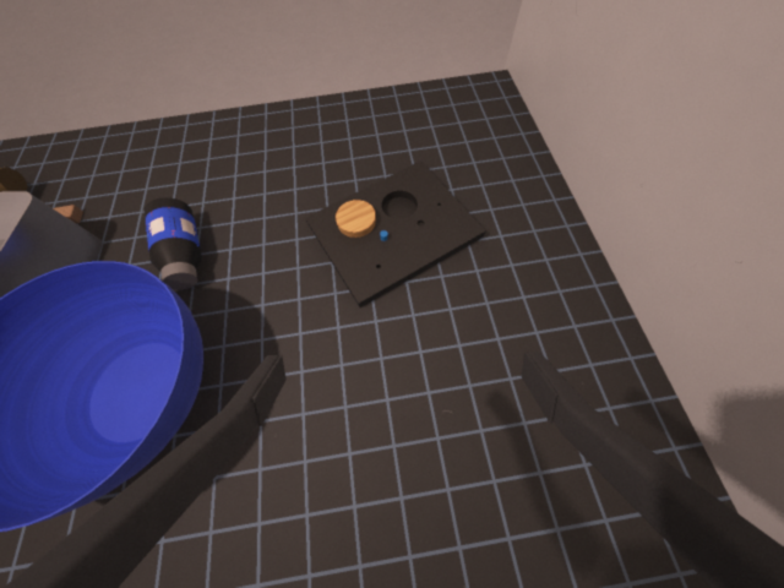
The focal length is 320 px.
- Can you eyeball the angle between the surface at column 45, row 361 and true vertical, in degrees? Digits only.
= 36
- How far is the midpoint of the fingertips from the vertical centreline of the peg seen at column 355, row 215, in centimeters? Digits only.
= 21
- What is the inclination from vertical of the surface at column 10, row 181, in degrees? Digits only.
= 0
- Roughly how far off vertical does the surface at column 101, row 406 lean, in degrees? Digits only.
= 90
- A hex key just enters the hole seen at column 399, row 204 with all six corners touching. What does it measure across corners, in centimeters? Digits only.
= 4
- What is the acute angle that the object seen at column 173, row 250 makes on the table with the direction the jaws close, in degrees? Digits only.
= 67
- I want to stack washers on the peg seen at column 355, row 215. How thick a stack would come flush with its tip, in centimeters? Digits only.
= 1
